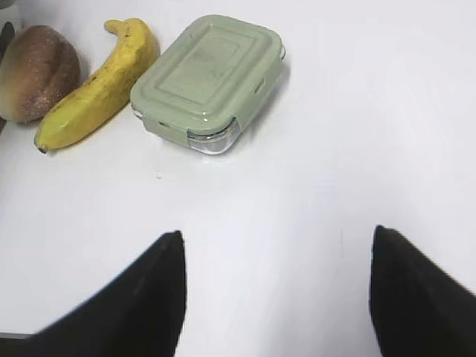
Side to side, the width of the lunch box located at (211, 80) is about 143 millimeters.
